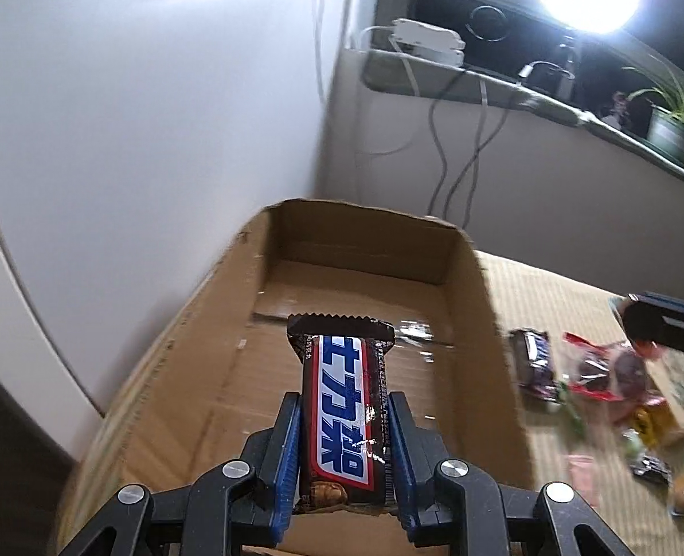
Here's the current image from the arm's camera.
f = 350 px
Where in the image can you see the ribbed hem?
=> I can't find the ribbed hem in this picture.
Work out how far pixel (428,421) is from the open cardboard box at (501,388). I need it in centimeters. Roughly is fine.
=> Just about 6 cm.
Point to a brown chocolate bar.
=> (346,418)
